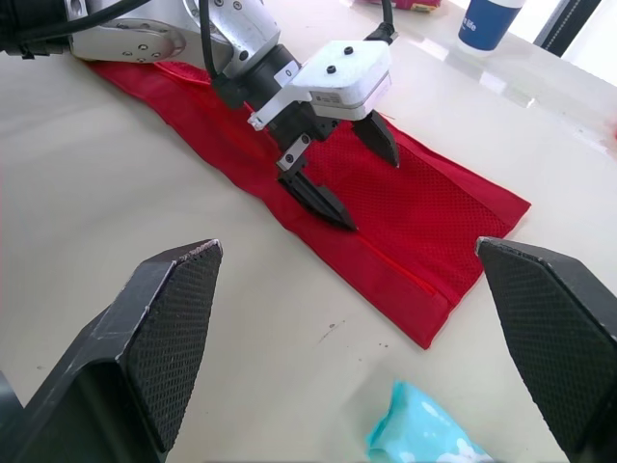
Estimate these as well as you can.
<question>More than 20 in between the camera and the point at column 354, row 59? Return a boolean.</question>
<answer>false</answer>
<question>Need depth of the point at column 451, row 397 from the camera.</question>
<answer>Roughly 23.7 cm.</answer>
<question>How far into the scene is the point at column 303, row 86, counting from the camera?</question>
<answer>Looks like 23.8 cm.</answer>
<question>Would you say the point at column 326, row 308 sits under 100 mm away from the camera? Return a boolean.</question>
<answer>false</answer>
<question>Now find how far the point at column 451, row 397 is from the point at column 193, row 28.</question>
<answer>Somewhere around 29.1 cm.</answer>
